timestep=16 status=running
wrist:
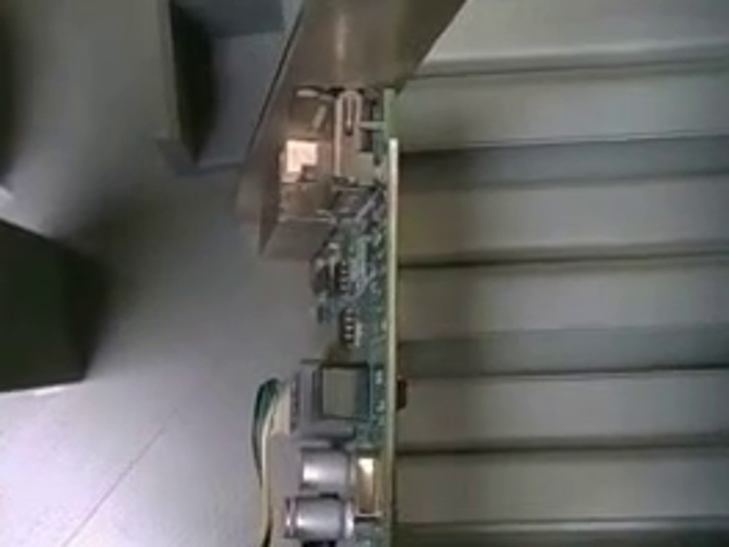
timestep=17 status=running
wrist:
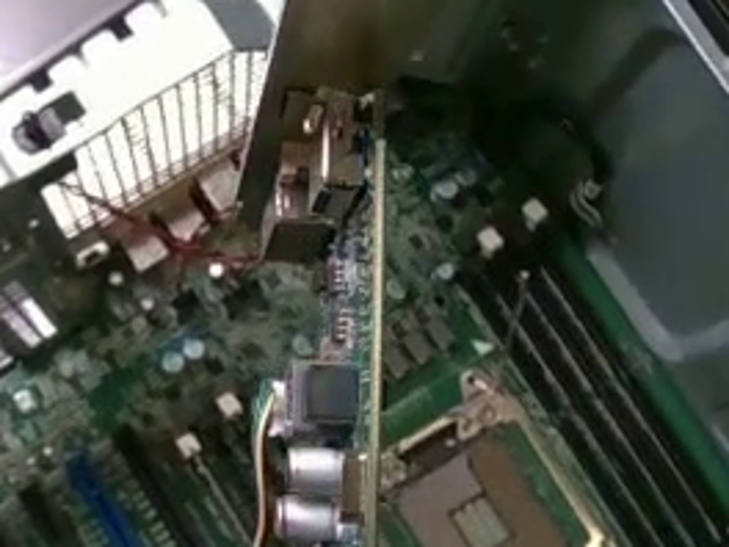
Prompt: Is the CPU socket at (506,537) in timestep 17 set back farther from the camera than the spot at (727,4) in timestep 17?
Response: Yes

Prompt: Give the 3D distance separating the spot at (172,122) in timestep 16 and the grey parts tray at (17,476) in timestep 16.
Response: 87 mm

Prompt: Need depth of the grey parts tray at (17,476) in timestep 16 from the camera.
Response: 226 mm

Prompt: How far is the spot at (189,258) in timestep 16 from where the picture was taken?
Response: 230 mm

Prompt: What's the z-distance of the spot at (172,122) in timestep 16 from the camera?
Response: 193 mm

